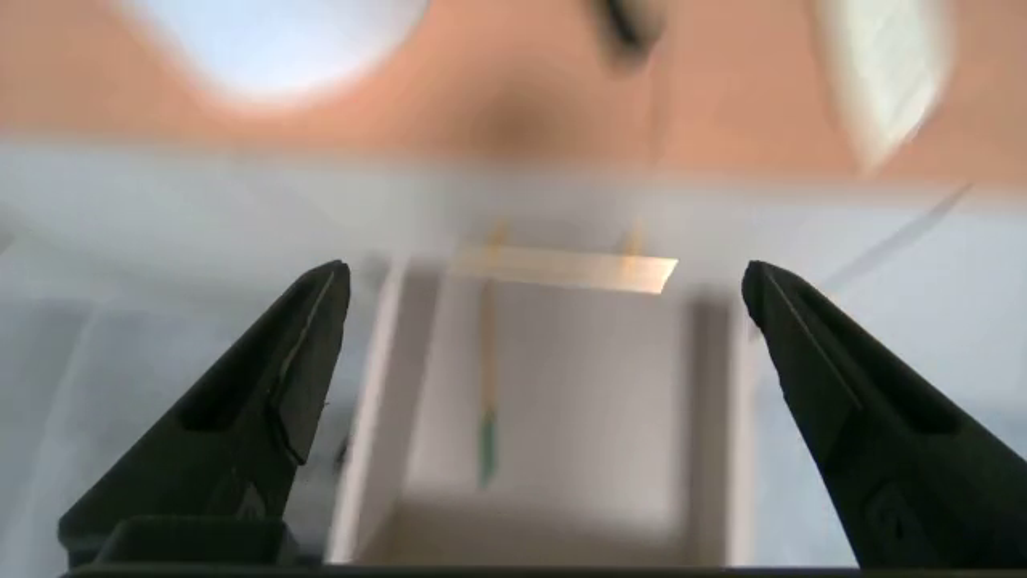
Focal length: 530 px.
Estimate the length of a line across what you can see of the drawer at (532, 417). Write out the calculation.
Physical size ≈ 34.8 cm
Endpoints: (356, 414), (752, 421)
Size in the image = √((752 - 356)² + (421 - 414)²) = 396 px
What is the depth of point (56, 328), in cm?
102.3
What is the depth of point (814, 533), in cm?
80.5
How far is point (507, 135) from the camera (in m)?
0.256
